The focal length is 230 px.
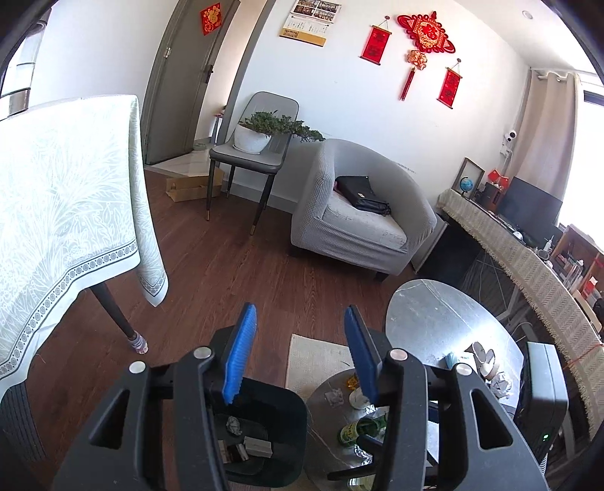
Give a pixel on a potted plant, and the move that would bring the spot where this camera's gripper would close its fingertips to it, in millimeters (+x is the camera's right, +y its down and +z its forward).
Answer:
[261, 132], offset (-214, -682, 1023)

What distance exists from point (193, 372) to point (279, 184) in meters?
1.667

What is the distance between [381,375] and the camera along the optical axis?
0.244 ft

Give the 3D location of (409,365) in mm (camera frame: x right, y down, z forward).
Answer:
(41, 43, 71)

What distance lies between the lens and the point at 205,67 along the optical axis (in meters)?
1.727

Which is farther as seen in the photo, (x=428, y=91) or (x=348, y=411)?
(x=428, y=91)

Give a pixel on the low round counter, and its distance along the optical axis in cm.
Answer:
(446, 321), 36.7 cm

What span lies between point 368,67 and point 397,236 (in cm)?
116.8

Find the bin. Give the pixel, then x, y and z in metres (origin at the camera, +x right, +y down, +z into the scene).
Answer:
(261, 427), at (-0.114, 0.519, 0.528)

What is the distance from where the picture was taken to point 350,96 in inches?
50.85

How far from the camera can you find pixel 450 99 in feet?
3.845

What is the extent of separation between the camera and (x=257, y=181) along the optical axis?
1666 millimetres

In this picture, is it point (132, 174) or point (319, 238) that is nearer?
point (132, 174)

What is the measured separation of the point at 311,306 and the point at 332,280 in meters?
0.268

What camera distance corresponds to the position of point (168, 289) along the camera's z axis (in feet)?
2.736

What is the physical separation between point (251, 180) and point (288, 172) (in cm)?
29.0

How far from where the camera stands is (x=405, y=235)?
1172mm

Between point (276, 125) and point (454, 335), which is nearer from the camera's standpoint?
point (454, 335)

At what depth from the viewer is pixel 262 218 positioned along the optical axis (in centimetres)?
156.7

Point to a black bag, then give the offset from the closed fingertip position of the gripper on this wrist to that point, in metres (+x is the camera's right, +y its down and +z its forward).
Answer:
[364,195], offset (0.379, -0.357, 1.165)

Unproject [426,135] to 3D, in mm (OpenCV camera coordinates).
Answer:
(927, -839, 1362)

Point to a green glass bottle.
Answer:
(355, 431)

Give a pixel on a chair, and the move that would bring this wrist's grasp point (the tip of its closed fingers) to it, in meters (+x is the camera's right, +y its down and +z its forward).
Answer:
(258,161), offset (-0.221, -0.506, 1.027)
